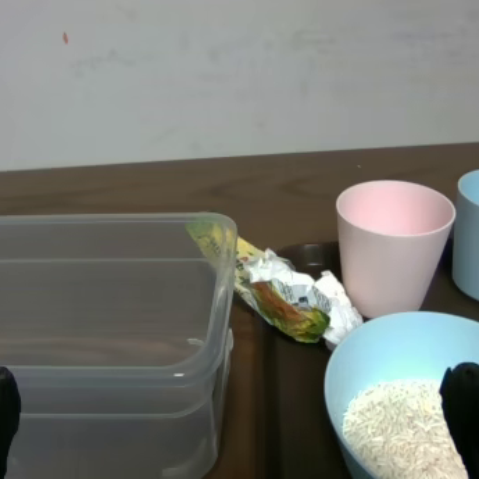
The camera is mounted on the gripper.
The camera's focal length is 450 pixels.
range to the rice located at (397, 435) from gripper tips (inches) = 7.3
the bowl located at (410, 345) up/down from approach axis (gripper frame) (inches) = 4.1 down
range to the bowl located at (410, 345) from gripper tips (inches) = 8.0
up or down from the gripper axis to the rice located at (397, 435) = down
